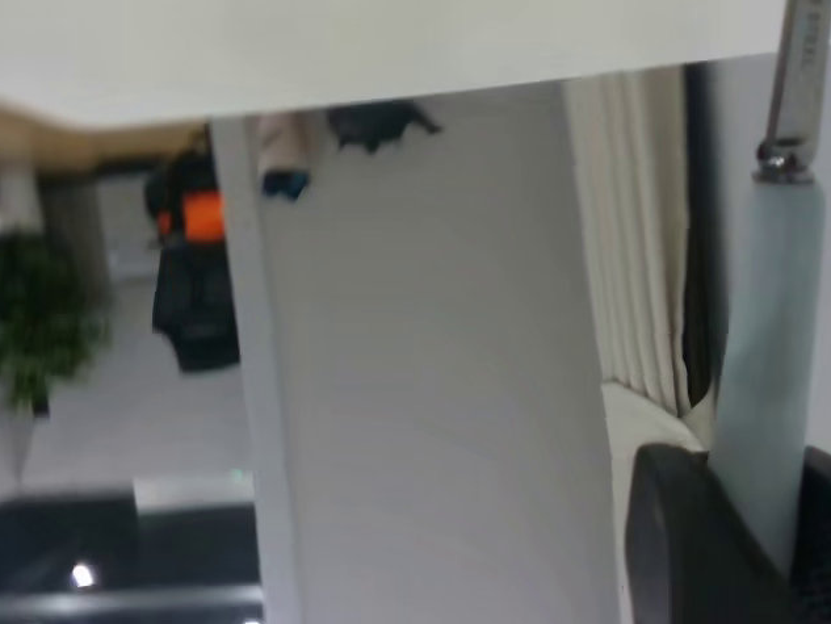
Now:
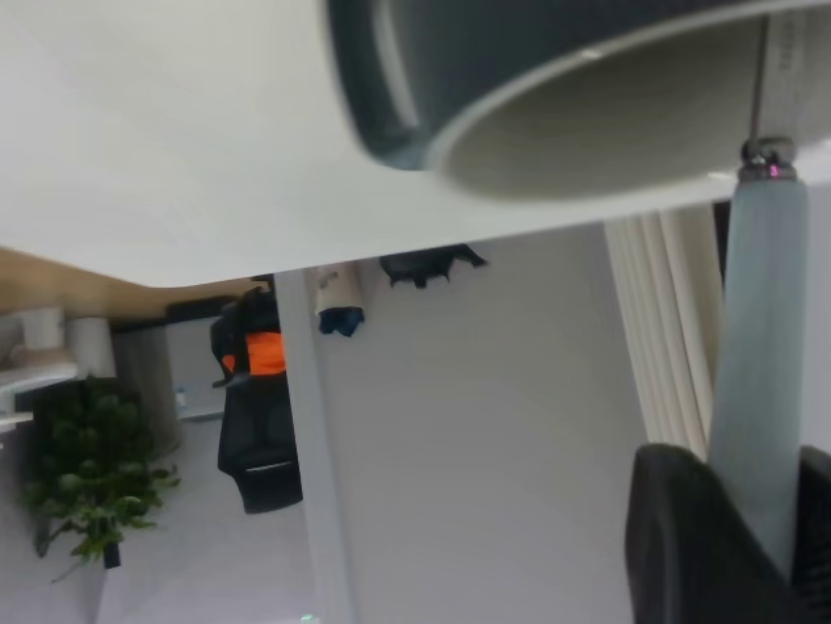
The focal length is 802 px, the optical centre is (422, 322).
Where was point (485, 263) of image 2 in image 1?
[440, 131]
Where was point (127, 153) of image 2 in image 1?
out of view
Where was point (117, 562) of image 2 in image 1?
[46, 413]
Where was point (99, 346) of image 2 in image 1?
[25, 198]
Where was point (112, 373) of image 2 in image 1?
[40, 228]
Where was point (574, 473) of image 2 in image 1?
[514, 352]
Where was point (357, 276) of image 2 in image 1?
[303, 136]
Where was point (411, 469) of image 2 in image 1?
[351, 340]
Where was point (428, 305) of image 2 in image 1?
[378, 172]
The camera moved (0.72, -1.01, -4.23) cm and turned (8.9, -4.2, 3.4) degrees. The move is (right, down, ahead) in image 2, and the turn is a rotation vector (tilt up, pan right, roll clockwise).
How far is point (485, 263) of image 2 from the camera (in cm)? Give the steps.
In image 1: (440, 131)
Lens distortion: small
Without the rotation = (440, 131) rotated by (-8.9, 4.2, -3.4) degrees = (490, 256)
Disparity in y = 256 - 263 = -7 px, too small to triangulate
Depth: about 156.1 cm
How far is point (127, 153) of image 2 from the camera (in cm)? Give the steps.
In image 1: out of view, so can't triangulate
Depth: about 38.4 cm
